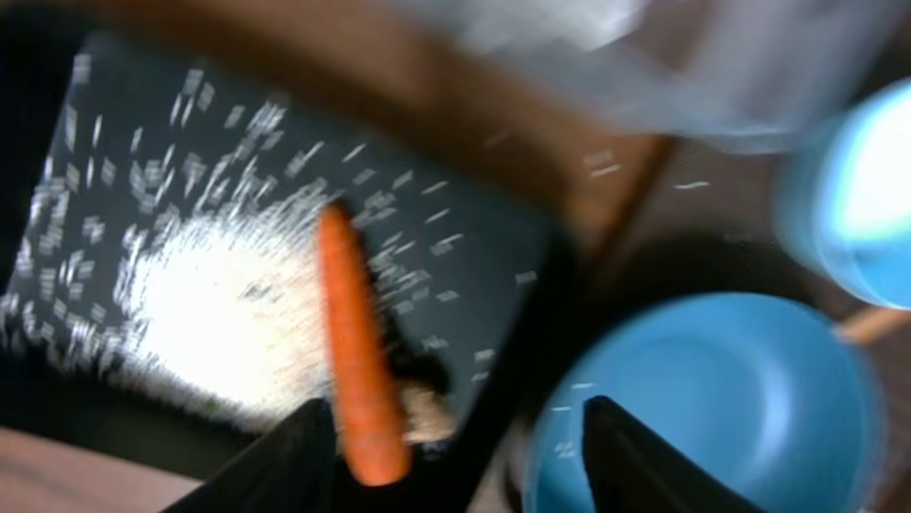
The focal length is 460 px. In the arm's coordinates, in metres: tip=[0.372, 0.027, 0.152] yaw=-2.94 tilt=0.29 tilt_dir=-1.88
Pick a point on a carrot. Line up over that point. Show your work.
Carrot: pixel (367, 408)
Spot straight below the gripper: (413, 259)
Offset right in the image ≈ -0.025 m
Offset up in the image ≈ -0.063 m
Image right, in the arm's axes = (cos(yaw), sin(yaw)) = (cos(-2.94), sin(-2.94)) = (-0.980, -0.200)
Image up, in the arm's axes = (-sin(yaw), cos(yaw)) = (0.200, -0.980)
Move = offset right × image right + offset up × image up = -0.025 × (-0.980, -0.200) + (-0.063) × (0.200, -0.980) = (0.012, 0.067) m
New position = tip + move = (0.372, 0.027) + (0.012, 0.067) = (0.384, 0.094) m
Distance to move = √(0.012² + 0.067²) = 0.068 m
Lined up to begin with (within 0.02 m)? 0.068 ≥ 0.02, so no
